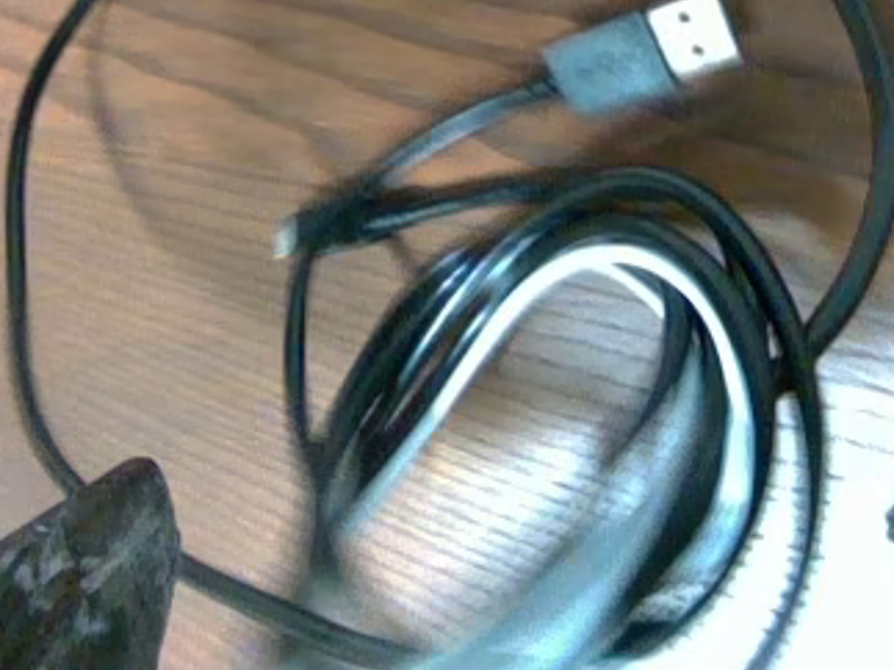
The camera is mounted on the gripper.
Q1. Tell me whether the grey connector located at 621,65 is above or below the gripper axis in the wrist view, and how far.
A. up 0.029 m B. down 0.029 m
A1. A. up 0.029 m

Q2. What is the projected distance from the fingertips to the grey connector located at 621,65 along the approach direction?
A. 0.223 m B. 0.085 m C. 0.138 m
A2. B. 0.085 m

Q3. The gripper needs to line up with the grey connector located at 621,65; what side-to-side move does that take? Measure in m.
A3. right 0.019 m

